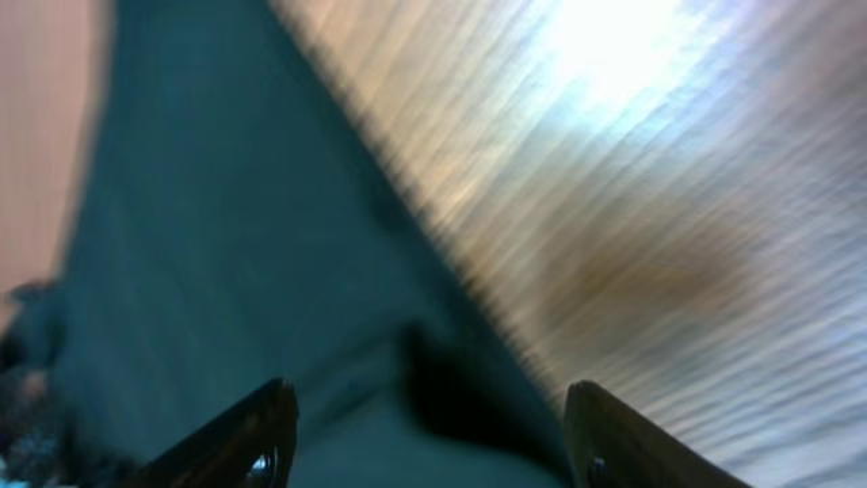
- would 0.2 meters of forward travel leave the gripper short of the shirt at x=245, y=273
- no
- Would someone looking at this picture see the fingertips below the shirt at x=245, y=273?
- Yes.
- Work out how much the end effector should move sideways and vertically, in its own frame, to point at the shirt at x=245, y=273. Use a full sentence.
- To center the shirt at x=245, y=273 on the tool axis, the gripper moves 82 millimeters left and 22 millimeters down.
